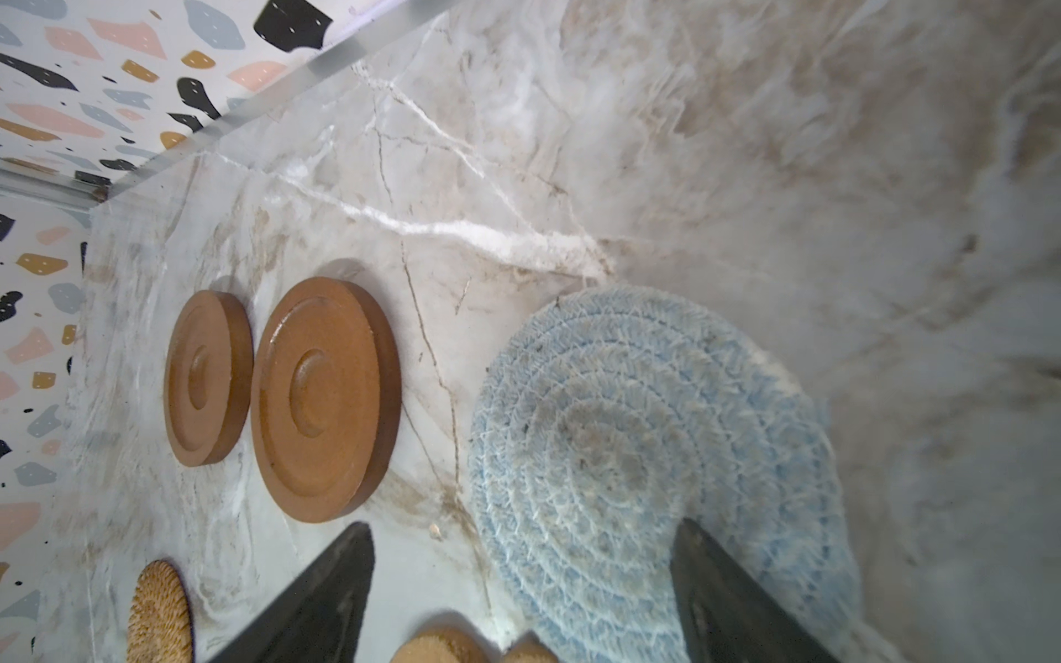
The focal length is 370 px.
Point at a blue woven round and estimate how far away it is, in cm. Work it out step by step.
Location: (642, 422)
Endpoints: (472, 492), (832, 454)
Span in pixels = √((832 − 472)² + (492 − 454)²) = 362 px
Actual span ≈ 10.3 cm
Depth = focal length × actual span / span in pixels = 370 × 10.3 / 362 = 10.5 cm
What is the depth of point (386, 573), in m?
0.157
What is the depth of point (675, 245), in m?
0.109
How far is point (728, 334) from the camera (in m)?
0.096
